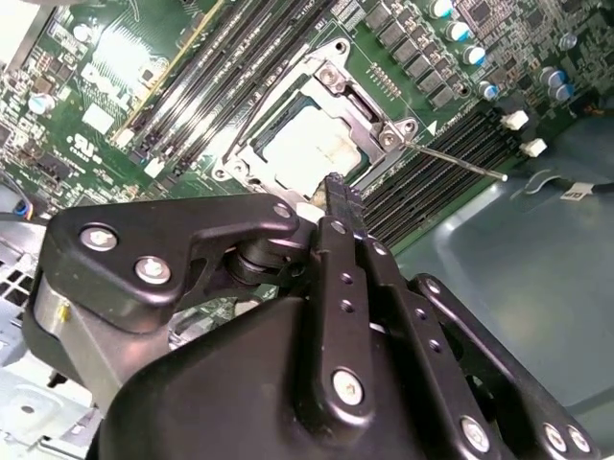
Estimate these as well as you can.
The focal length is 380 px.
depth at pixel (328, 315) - 7.6 cm
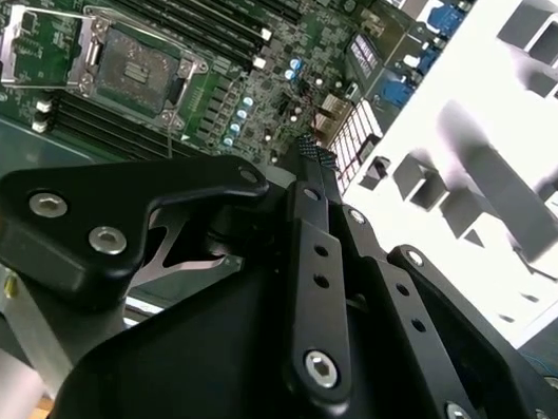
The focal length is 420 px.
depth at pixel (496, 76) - 34.8 cm
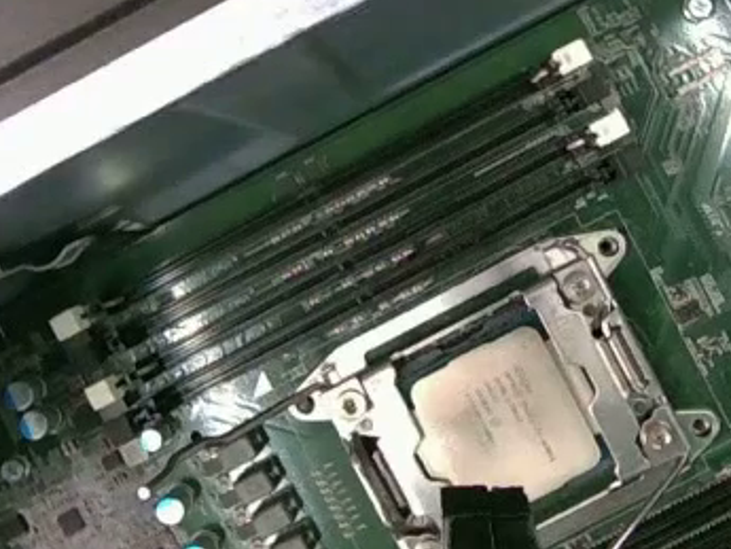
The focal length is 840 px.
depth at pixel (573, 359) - 22.3 cm
